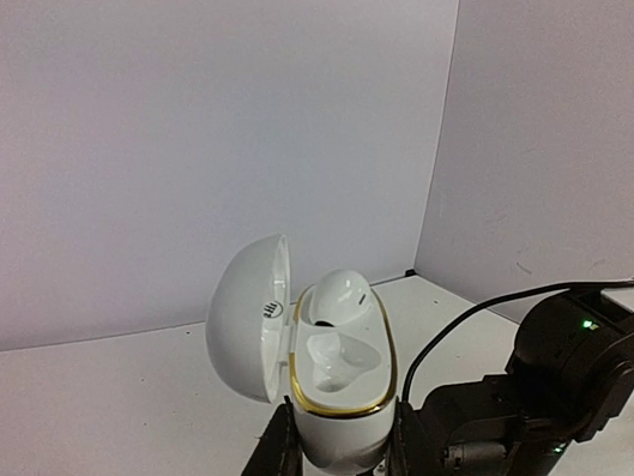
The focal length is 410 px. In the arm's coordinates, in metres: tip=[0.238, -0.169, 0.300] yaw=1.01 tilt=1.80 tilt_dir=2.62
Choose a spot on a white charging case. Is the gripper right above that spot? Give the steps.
White charging case: at (331, 338)
Spot straight below the gripper: (344, 422)
Offset right in the picture ≈ -0.006 m
Offset up in the picture ≈ 0.001 m
Picture right, in the arm's axes = (cos(yaw), sin(yaw)) = (cos(1.01), sin(1.01)) = (0.532, 0.847)
Picture up, in the arm's axes = (-sin(yaw), cos(yaw)) = (-0.847, 0.532)
Move = offset right × picture right + offset up × picture up = -0.006 × (0.532, 0.847) + 0.001 × (-0.847, 0.532) = (-0.004, -0.005) m
Goal = tip + move = (0.238, -0.169) + (-0.004, -0.005) = (0.234, -0.174) m
Distance to move = √((-0.004)² + (-0.005)²) = 0.006 m
Lined up (within 0.02 m)? 0.006 < 0.02, so yes
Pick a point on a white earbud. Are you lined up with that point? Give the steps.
White earbud: at (342, 296)
Spot straight below the gripper: (344, 422)
Offset right in the picture ≈ -0.006 m
Offset up in the picture ≈ 0.011 m
Picture right, in the arm's axes = (cos(yaw), sin(yaw)) = (cos(1.01), sin(1.01)) = (0.532, 0.847)
Picture up, in the arm's axes = (-sin(yaw), cos(yaw)) = (-0.847, 0.532)
Move = offset right × picture right + offset up × picture up = -0.006 × (0.532, 0.847) + 0.011 × (-0.847, 0.532) = (-0.013, 0.001) m
Goal = tip + move = (0.238, -0.169) + (-0.013, 0.001) = (0.225, -0.168) m
Distance to move = √((-0.013)² + 0.001²) = 0.013 m
Lined up (within 0.02 m)? 0.013 < 0.02, so yes
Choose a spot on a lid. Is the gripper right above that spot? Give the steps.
Lid: at (246, 323)
Spot straight below the gripper: (344, 422)
Offset right in the picture ≈ -0.026 m
Offset up in the picture ≈ -0.004 m
Picture right, in the arm's axes = (cos(yaw), sin(yaw)) = (cos(1.01), sin(1.01)) = (0.532, 0.847)
Picture up, in the arm's axes = (-sin(yaw), cos(yaw)) = (-0.847, 0.532)
Move = offset right × picture right + offset up × picture up = -0.026 × (0.532, 0.847) + (-0.004) × (-0.847, 0.532) = (-0.010, -0.024) m
Goal = tip + move = (0.238, -0.169) + (-0.010, -0.024) = (0.228, -0.193) m
Distance to move = √((-0.010)² + (-0.024)²) = 0.026 m
Lined up (within 0.02 m)? 0.026 ≥ 0.02, so no
